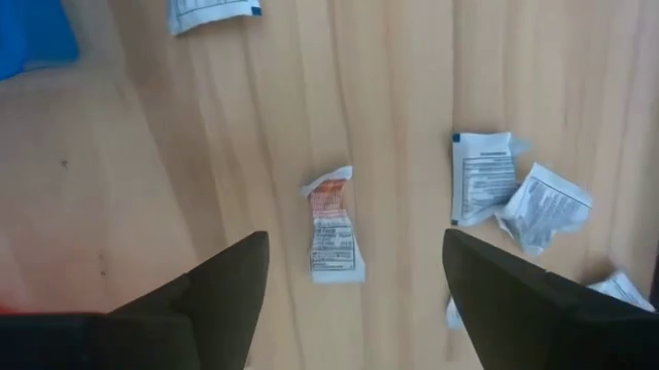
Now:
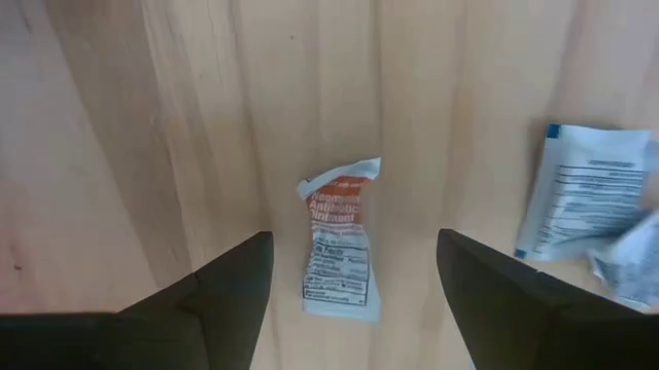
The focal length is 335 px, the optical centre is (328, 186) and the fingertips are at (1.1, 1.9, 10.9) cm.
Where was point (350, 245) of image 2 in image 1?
[340, 224]
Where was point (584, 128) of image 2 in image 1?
[474, 134]
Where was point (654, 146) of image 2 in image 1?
[515, 140]
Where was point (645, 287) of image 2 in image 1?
[538, 234]
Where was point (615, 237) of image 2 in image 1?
[509, 202]
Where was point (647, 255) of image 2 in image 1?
[529, 210]
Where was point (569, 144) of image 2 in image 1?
[467, 145]
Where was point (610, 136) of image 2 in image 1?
[488, 137]
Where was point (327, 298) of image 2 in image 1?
[328, 267]
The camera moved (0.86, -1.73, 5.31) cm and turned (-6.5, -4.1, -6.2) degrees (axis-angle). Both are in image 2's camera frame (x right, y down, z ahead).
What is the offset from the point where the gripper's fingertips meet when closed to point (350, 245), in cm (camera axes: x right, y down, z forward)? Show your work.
Same point in image 1: (340, 224)
Lens distortion: small
Without the rotation = (340, 224) rotated by (6.5, 4.1, 6.2) degrees = (362, 188)
Disparity in y = 188 - 245 = -57 px
Pixels from centre = 188 - 186 = 2 px
Depth = (focal length * move down - pixels from centre * move ahead) / disparity = (335 * (-1.73) - 2 * 5.31) / (-57) = (-579.55 - 10.62) / (-57) = -590.17 / (-57) = 10.4 cm
Right of the camera = (x - centre x) * depth / focal length = (350 - 328) * 10.4 / 335 = 0.7 cm
Down from the camera = (y - centre y) * depth / focal length = (245 - 186) * 10.4 / 335 = 1.8 cm
Offset = (right, down, depth) - fingertips = (0.7, 1.8, 10.4) - (1.1, 1.9, 10.9) = (-0.4, -0.1, -0.5) cm
Between the fingers? yes
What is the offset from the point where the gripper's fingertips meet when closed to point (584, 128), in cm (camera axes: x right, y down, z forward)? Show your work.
Same point in image 1: (474, 134)
Lens distortion: small
Without the rotation = (474, 134) rotated by (6.5, 4.1, 6.2) degrees = (514, 110)
Disparity in x = 514 - 584 = -70 px
Pixels from centre = 514 - 328 = 186 px
Depth = (focal length * move right - pixels from centre * move ahead) / disparity = (335 * 0.86 - 186 * 5.31) / (-70) = (288.1 - 987.66) / (-70) = -699.56 / (-70) = 10.0 cm
Right of the camera ≈ 7.8 cm
Down from the camera ≈ -1.8 cm
Offset = (right, down, depth) - fingertips = (7.8, -1.8, 10.0) - (1.1, 1.9, 10.9) = (6.7, -3.7, -0.9) cm
Between the fingers? no
